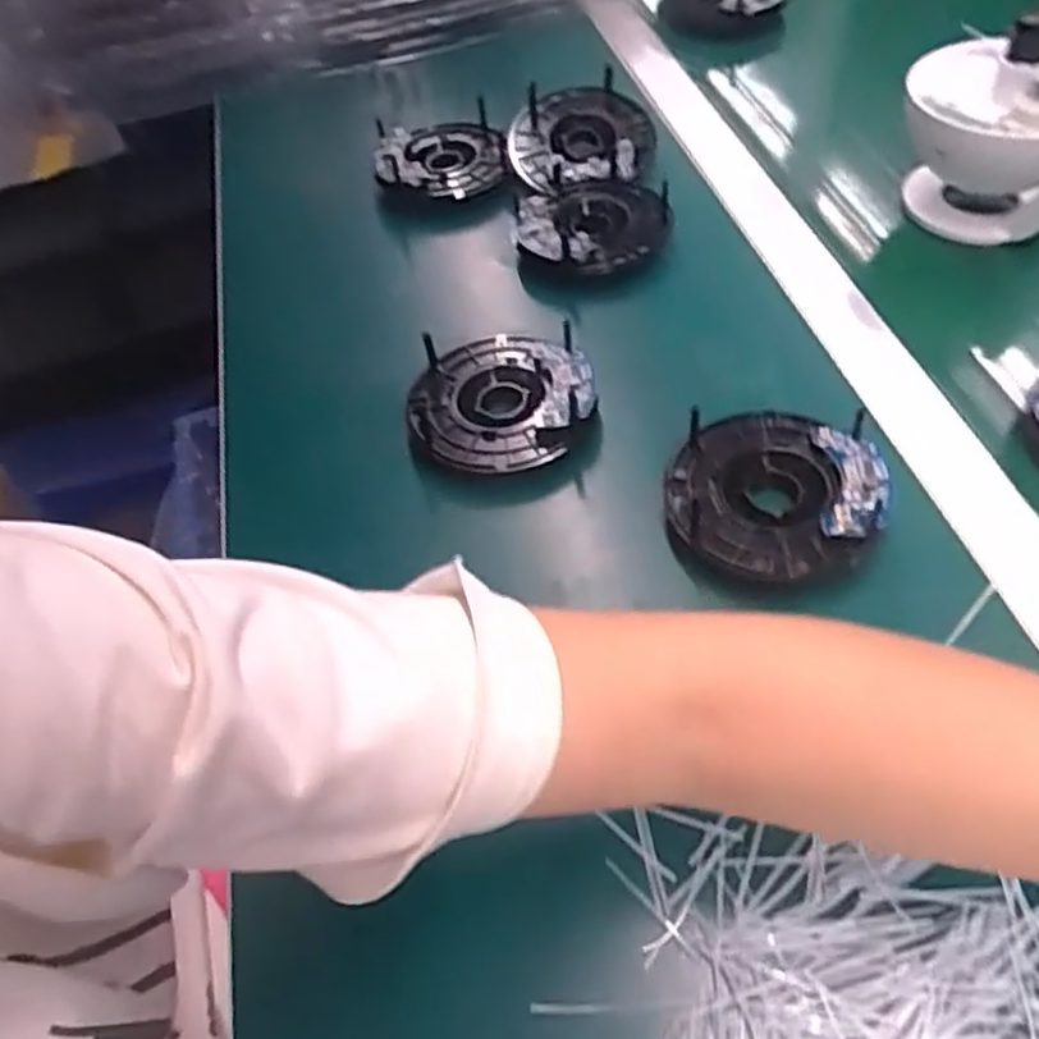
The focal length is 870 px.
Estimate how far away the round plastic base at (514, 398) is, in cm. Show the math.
Edge pixels: (407, 398), (598, 399)
Physical size ≈ 10.4 cm
Size in pixels = √((598 - 407)² + (399 - 398)²) = 191 px
Depth = focal length × physical size / size in pixels = 870 × 10.4 / 191 = 47.4 cm
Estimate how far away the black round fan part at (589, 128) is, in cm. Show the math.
Edge pixels: (506, 133), (656, 133)
Physical size ≈ 10.6 cm
Size in pixels = 656 - 506 = 150 px
Depth = focal length × physical size / size in pixels = 870 × 10.6 / 150 = 61.5 cm
